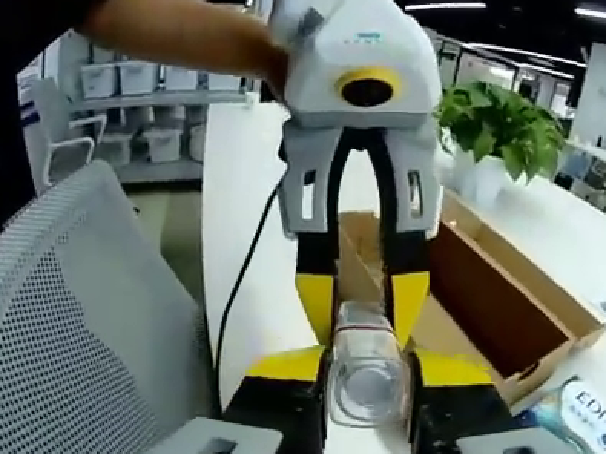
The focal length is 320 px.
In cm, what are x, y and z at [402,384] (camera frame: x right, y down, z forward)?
(3.0, 5.3, 9.4)

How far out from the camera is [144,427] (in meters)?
0.178

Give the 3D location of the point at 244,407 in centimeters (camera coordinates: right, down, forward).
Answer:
(-1.6, 4.4, 7.1)

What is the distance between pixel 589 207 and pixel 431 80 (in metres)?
1.132

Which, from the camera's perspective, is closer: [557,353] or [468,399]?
[468,399]

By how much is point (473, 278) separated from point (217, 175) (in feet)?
1.884

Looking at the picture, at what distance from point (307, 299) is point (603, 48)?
6.018 m

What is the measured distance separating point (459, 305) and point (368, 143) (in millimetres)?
299

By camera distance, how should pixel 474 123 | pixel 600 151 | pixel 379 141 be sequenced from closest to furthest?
pixel 379 141
pixel 474 123
pixel 600 151

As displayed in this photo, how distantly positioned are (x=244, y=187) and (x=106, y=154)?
1796 millimetres

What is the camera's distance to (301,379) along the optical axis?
8.4cm

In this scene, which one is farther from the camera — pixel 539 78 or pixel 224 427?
pixel 539 78

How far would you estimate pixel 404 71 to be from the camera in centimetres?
11.6

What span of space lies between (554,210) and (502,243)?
0.467m

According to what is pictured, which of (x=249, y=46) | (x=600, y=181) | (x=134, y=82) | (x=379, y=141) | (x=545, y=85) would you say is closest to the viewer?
(x=379, y=141)

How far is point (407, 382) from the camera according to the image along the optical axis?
0.311ft

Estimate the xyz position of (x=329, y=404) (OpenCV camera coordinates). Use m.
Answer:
(0.006, 0.059, 0.096)

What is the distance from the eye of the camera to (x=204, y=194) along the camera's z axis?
0.634 m

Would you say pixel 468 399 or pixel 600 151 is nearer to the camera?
pixel 468 399

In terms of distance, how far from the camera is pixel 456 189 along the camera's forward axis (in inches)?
30.08

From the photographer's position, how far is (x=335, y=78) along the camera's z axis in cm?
12.6

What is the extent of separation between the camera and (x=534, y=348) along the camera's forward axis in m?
0.260

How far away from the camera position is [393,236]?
164 millimetres
